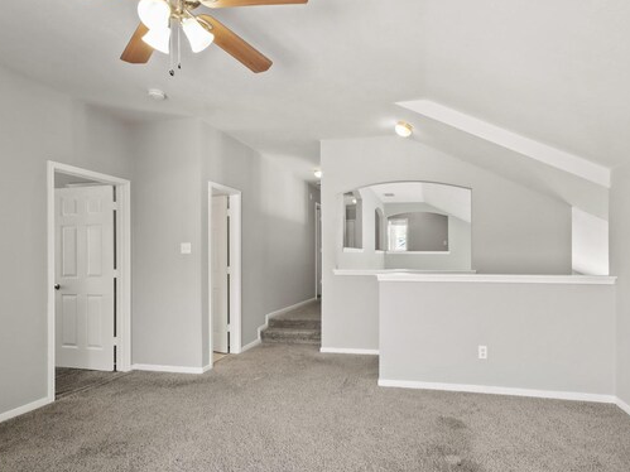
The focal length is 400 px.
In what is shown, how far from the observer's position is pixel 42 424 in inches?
117

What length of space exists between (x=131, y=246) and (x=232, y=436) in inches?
95.2

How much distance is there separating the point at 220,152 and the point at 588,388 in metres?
4.20

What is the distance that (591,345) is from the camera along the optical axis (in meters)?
3.11

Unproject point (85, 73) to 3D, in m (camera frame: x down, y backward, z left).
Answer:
(-1.21, -3.11, 1.70)

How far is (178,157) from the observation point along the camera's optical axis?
420cm

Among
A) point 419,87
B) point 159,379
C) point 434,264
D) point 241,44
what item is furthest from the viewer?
point 434,264

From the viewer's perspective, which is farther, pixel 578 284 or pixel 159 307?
pixel 159 307

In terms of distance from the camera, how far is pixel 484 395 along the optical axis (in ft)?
10.7

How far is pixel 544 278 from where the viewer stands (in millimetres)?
3226

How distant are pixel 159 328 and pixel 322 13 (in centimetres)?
340

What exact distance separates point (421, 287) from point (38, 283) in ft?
10.3

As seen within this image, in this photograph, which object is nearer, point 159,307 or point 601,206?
point 601,206

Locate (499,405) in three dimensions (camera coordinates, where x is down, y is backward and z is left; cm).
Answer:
(134, -304, -146)

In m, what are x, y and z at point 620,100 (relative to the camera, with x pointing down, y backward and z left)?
(-0.75, -2.09, -1.69)

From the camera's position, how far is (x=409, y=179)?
4.60 m

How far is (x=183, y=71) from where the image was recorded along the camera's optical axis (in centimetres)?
302

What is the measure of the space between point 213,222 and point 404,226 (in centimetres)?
576

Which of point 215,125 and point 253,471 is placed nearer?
point 253,471

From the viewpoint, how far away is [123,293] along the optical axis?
421 cm

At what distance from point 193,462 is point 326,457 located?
0.77 m

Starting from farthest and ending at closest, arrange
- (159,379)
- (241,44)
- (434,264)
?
(434,264)
(159,379)
(241,44)

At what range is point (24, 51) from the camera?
280 centimetres
